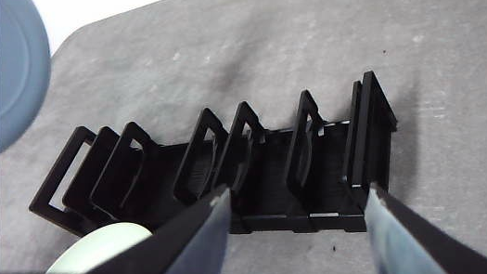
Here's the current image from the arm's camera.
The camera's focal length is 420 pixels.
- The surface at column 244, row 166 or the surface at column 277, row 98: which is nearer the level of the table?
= surface at column 277, row 98
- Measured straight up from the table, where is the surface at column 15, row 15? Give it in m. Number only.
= 0.256
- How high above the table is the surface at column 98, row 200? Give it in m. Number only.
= 0.068
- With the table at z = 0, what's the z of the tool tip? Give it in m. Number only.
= 0.227
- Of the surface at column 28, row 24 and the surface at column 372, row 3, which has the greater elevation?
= surface at column 28, row 24
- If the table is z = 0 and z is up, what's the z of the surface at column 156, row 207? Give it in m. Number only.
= 0.015
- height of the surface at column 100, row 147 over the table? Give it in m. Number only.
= 0.076
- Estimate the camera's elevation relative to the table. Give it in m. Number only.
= 0.334
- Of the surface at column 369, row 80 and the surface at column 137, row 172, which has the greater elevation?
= surface at column 369, row 80
